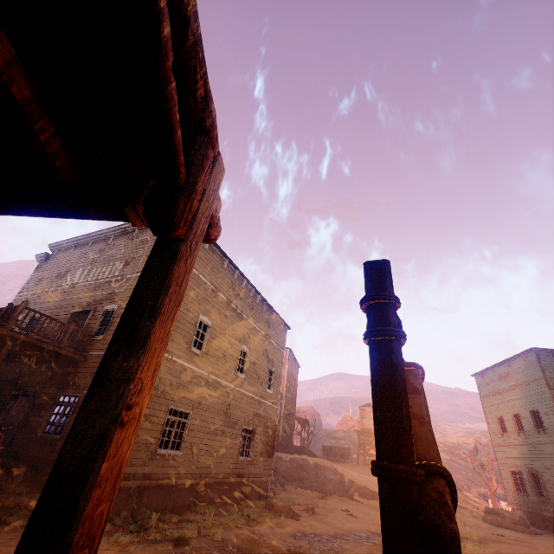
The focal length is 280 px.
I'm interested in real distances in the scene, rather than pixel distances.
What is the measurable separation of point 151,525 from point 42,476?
531 cm

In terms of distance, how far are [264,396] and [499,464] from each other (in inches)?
865

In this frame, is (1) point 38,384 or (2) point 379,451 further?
(1) point 38,384

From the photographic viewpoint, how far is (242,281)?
55.8ft

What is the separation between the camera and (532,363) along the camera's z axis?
68.3 ft

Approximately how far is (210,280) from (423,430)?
13220 mm

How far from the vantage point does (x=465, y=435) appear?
64.1 metres

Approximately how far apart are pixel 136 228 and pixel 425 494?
1803 centimetres

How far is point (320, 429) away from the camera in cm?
5253

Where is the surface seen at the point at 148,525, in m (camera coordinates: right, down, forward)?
(-3.62, 6.98, 7.79)

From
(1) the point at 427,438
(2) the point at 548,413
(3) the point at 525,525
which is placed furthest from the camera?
(2) the point at 548,413

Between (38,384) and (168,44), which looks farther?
(38,384)

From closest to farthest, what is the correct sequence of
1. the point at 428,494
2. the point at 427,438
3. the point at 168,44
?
the point at 168,44 → the point at 428,494 → the point at 427,438

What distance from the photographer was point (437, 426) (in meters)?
71.8

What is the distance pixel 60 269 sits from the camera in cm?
1759

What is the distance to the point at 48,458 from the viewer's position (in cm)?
985

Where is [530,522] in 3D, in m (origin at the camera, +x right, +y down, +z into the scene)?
(18.47, 17.90, 20.20)

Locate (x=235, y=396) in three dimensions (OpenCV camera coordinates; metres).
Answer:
(-2.21, 6.39, 14.88)

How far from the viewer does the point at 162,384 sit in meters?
10.5

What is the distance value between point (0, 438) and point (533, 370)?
1413 inches

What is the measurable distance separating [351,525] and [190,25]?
1684cm

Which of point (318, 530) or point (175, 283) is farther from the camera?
point (318, 530)

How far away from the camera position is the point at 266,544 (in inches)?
321
